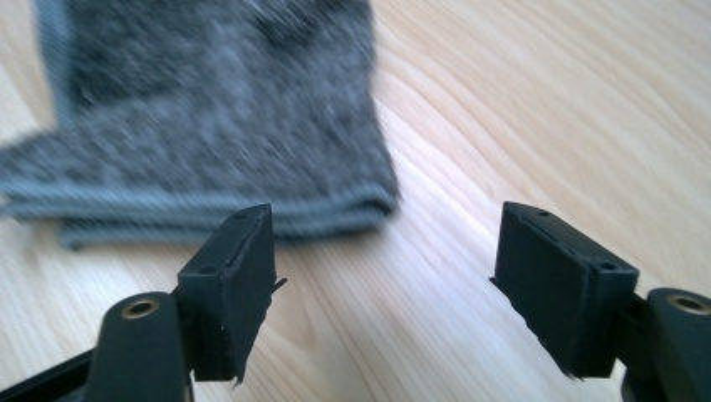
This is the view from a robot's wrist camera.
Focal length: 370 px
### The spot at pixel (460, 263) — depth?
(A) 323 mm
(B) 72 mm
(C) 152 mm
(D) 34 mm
C

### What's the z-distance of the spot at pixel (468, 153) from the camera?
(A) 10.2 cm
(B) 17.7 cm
B

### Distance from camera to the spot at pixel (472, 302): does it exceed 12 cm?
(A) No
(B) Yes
B

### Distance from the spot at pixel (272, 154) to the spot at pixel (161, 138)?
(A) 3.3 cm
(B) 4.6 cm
B

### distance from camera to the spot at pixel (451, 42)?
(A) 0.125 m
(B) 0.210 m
B

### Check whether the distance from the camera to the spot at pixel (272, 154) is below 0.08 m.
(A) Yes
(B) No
B

